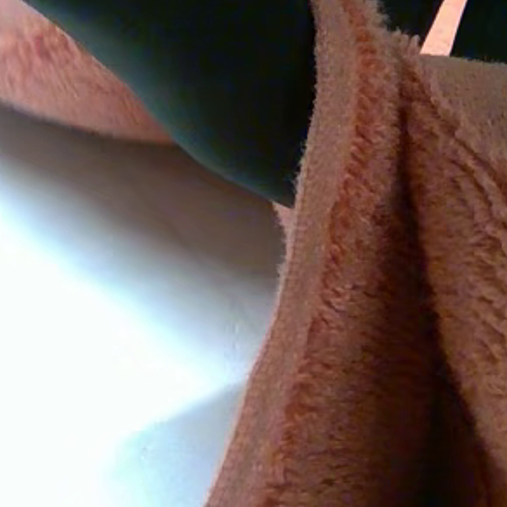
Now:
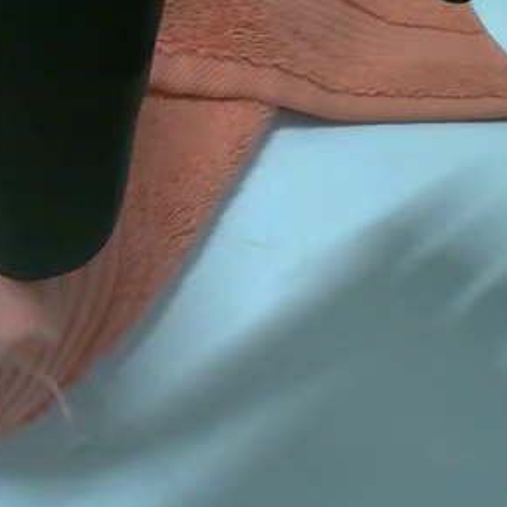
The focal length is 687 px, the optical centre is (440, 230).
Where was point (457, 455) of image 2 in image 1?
out of view
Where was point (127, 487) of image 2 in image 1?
out of view
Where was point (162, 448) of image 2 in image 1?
out of view
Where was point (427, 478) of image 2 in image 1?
out of view
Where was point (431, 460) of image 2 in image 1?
out of view
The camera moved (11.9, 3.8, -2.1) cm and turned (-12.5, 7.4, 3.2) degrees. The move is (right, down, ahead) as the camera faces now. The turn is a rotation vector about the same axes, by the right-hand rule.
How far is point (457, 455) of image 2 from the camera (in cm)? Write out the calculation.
Match in image 1: out of view, so can't triangulate
Estimated depth ≈ 19.7 cm
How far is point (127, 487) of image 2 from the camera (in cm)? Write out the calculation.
Match in image 1: out of view, so can't triangulate
Estimated depth ≈ 15.5 cm
